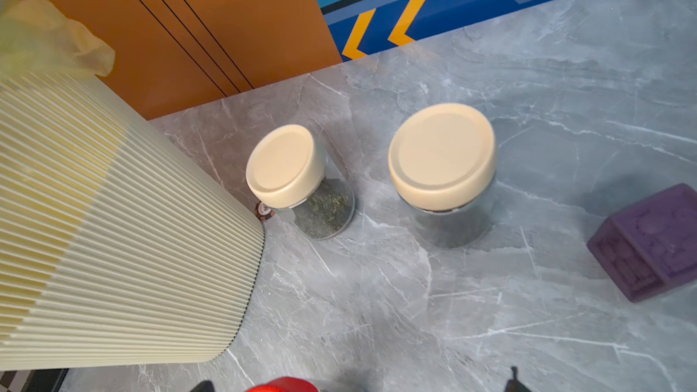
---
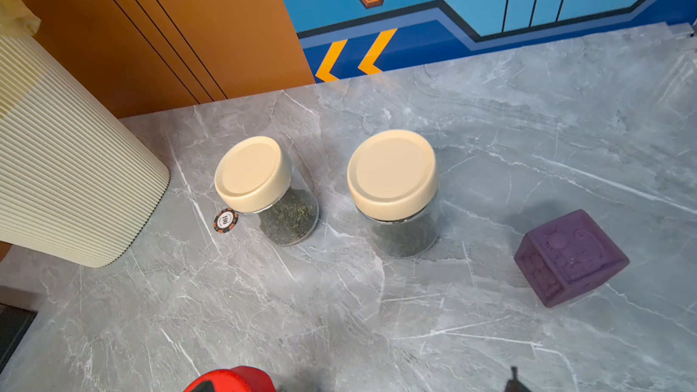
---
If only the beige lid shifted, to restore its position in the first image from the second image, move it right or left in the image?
left

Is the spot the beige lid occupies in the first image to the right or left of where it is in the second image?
left

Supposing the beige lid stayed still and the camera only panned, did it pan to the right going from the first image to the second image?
no

